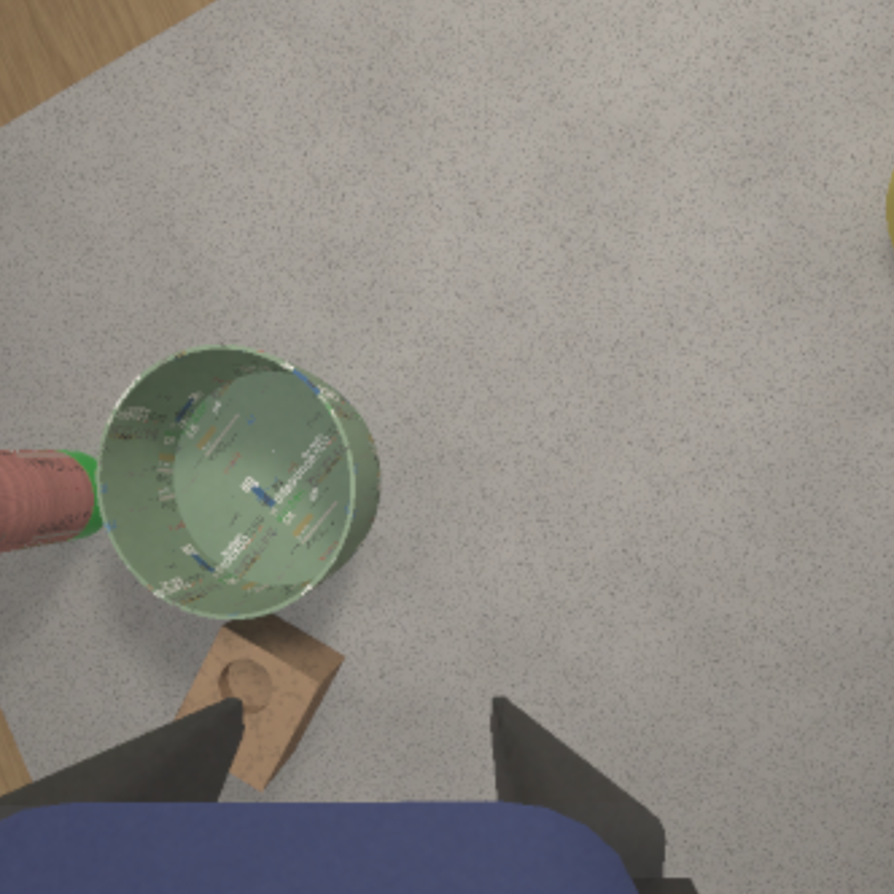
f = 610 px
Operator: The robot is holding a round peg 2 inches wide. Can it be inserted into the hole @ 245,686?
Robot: no
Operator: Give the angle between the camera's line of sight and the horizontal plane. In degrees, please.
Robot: about 82°
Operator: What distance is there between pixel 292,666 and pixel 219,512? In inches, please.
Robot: about 4 inches
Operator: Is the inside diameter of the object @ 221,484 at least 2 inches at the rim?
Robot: yes
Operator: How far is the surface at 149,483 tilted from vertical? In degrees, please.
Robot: about 3°
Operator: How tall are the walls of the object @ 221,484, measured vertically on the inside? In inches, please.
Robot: about 2 inches
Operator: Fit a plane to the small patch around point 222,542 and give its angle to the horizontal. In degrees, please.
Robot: about 1°
